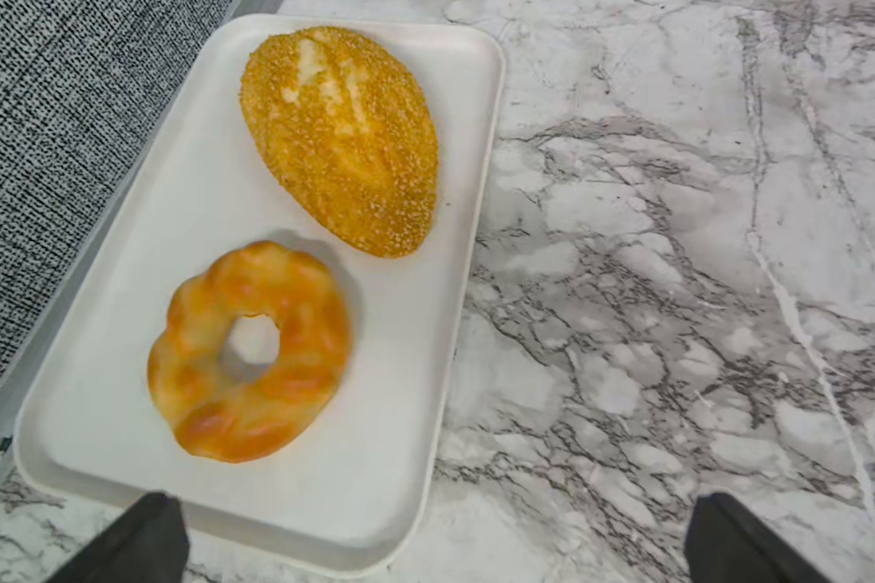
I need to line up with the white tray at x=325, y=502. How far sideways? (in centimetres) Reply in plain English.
The lateral move that lines the hand up with the white tray at x=325, y=502 is 4.6 centimetres left.
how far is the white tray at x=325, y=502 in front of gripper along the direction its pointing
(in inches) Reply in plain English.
To be level with the white tray at x=325, y=502, the gripper must still advance 4.1 inches.
